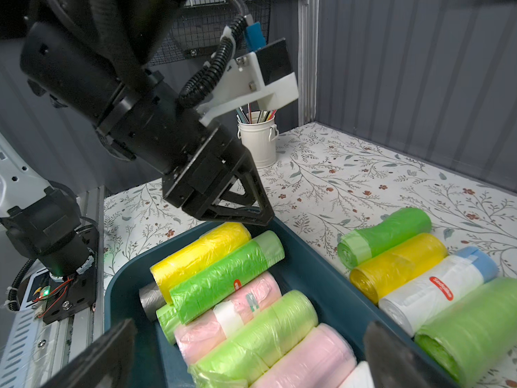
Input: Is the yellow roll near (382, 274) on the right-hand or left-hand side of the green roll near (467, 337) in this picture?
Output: Left.
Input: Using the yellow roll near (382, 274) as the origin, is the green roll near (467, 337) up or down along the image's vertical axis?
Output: Down.
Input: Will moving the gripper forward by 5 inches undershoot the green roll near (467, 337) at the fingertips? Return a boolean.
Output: False
